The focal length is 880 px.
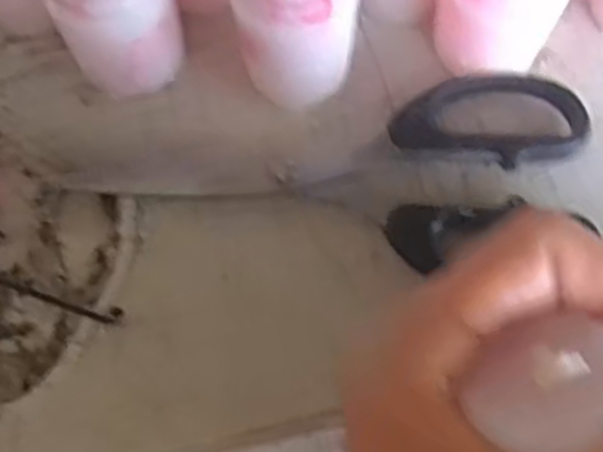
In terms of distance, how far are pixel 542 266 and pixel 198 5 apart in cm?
16.2

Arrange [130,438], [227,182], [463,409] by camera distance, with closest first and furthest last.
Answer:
[463,409] < [130,438] < [227,182]

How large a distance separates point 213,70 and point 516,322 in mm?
156

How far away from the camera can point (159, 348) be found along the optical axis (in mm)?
255

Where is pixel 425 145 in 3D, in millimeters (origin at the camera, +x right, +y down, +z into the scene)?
(39, -26, 277)

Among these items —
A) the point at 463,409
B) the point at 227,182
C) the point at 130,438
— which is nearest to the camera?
the point at 463,409

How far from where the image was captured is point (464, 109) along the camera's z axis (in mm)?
289

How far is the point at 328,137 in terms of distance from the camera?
28.2cm

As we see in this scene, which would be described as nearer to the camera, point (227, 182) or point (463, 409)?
point (463, 409)

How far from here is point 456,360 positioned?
17.1 centimetres

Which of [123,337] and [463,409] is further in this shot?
[123,337]

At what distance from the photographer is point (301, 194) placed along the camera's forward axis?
27.2 centimetres

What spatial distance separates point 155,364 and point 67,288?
0.127 ft

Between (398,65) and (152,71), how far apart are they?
0.082 m

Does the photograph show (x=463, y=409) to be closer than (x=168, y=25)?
Yes

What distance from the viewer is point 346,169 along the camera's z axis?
0.276 m

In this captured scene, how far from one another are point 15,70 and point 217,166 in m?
0.084

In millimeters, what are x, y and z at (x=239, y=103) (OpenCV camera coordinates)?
(-20, -41, 288)

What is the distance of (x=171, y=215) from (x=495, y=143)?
10.4 centimetres

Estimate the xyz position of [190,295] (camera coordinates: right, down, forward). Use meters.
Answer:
(-0.033, 0.020, 0.261)

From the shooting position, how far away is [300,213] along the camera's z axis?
270 mm

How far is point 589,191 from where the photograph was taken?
0.277 metres

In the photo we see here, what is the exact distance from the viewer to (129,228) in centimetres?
27.0
